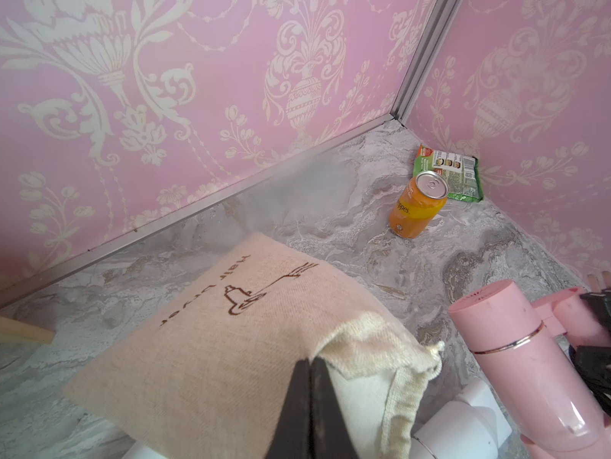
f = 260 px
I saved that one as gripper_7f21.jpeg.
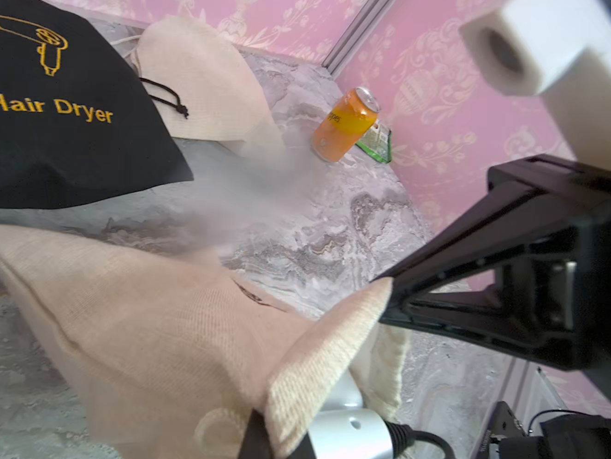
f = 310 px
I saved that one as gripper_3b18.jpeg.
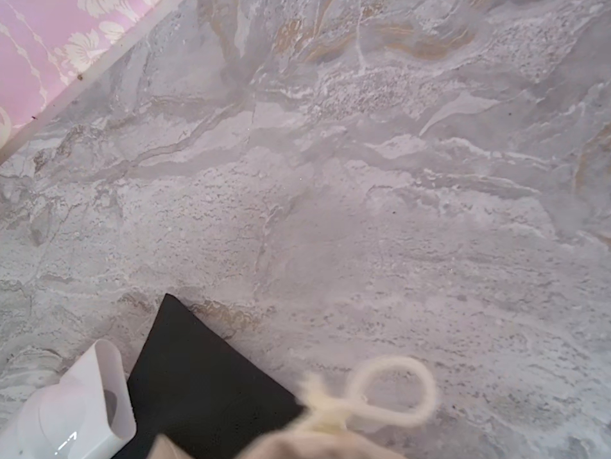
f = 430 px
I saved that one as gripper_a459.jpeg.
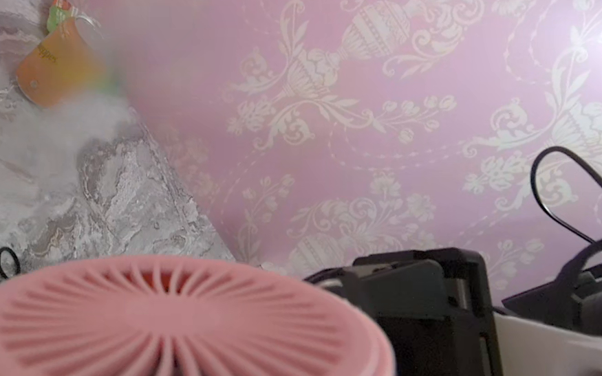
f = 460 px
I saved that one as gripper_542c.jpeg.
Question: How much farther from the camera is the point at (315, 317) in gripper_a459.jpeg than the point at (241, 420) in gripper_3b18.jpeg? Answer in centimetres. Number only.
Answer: 16.9

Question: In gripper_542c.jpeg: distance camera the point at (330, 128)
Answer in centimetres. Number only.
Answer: 83.7

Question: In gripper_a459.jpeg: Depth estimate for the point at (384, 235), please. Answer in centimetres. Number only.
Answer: 24.5

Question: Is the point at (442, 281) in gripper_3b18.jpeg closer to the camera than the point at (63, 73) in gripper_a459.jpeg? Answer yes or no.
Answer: Yes.

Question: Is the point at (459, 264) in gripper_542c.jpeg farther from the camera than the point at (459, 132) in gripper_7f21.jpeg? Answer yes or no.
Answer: No.

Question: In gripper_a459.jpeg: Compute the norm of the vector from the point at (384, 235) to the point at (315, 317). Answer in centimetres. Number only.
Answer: 5.7

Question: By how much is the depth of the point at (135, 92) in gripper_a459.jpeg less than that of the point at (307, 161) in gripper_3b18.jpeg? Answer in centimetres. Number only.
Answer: 17.9

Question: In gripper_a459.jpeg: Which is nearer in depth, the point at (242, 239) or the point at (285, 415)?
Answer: point at (285, 415)

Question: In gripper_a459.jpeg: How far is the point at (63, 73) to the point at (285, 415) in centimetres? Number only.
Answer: 37.4

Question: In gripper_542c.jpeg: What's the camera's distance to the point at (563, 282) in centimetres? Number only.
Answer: 33.8

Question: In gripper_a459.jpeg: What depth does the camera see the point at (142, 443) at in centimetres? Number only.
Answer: 25.9

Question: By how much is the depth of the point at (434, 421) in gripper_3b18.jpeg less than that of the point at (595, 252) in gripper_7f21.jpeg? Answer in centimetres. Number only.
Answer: 7.1

